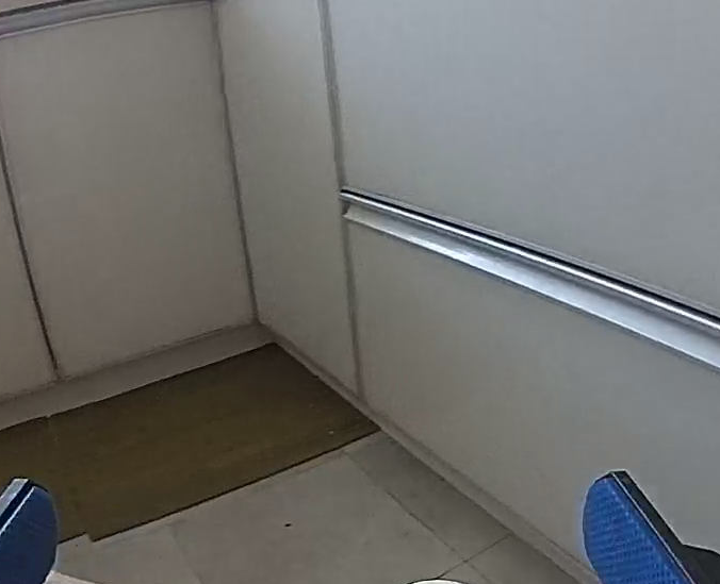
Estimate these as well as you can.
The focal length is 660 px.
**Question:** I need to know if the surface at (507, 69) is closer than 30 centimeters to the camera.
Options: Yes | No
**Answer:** No

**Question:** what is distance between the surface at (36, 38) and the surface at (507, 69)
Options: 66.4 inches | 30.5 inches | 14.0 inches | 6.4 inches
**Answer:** 30.5 inches

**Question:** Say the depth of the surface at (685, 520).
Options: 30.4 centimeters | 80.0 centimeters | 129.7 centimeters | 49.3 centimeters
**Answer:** 49.3 centimeters

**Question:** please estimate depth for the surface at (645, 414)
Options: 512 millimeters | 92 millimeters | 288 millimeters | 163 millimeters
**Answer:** 512 millimeters

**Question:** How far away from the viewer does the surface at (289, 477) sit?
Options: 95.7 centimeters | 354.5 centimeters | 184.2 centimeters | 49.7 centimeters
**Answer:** 95.7 centimeters

